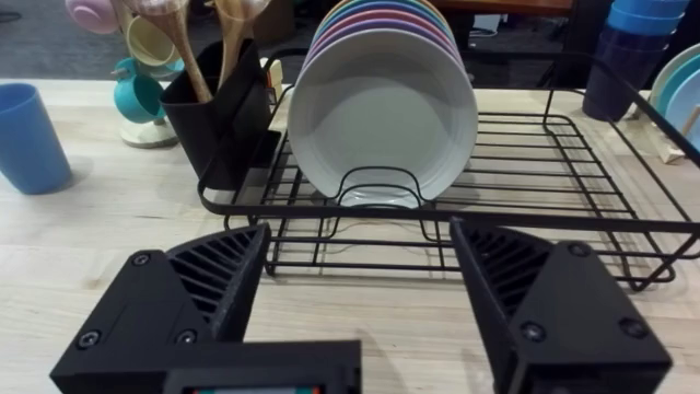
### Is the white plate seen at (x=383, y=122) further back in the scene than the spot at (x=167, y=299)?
Yep

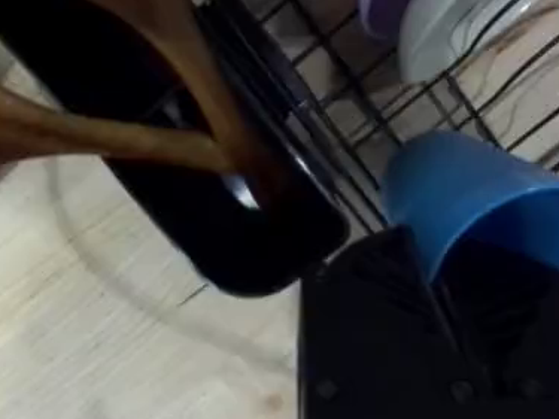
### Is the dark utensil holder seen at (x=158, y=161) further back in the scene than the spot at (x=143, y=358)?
Nope

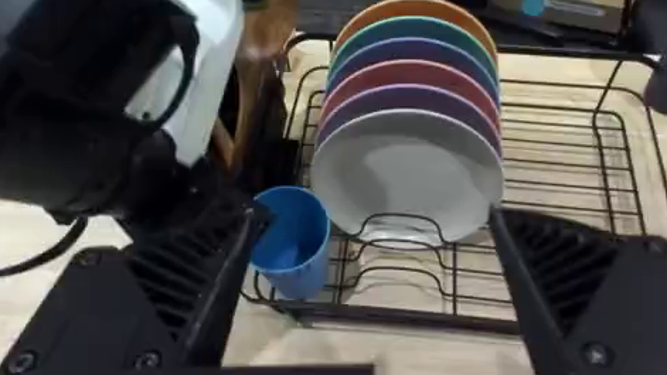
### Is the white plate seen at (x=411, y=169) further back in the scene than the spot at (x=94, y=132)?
Yep

